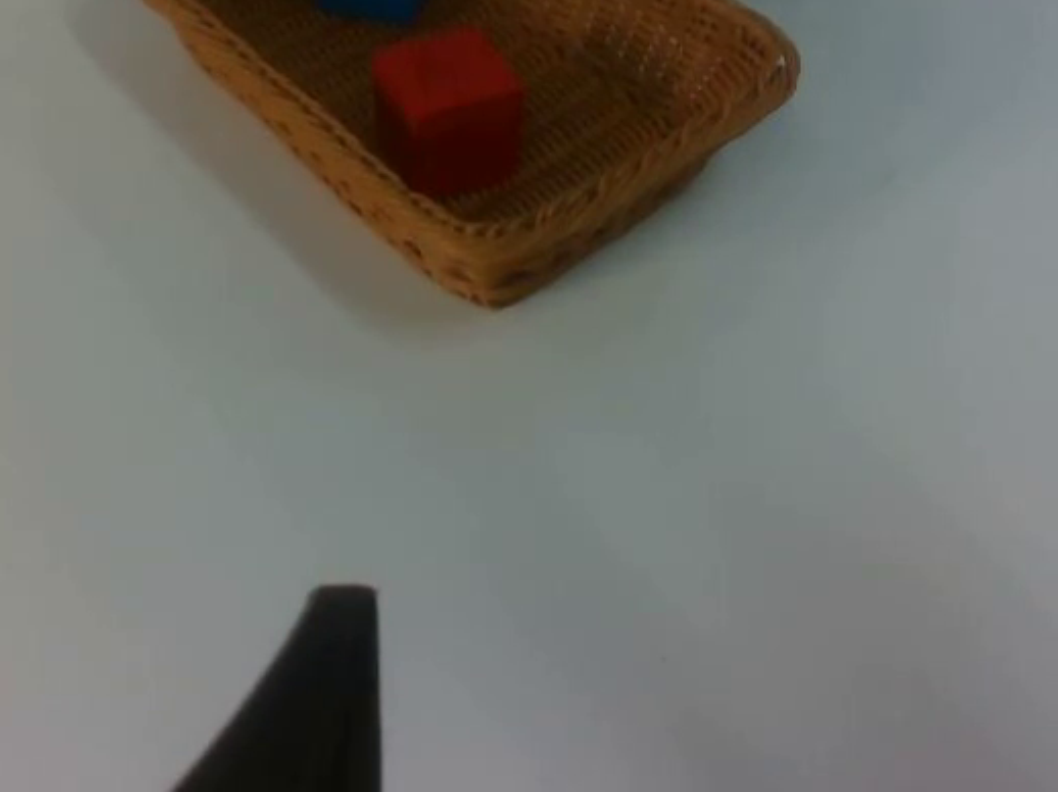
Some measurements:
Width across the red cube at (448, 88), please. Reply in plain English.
I'd estimate 2.5 inches.

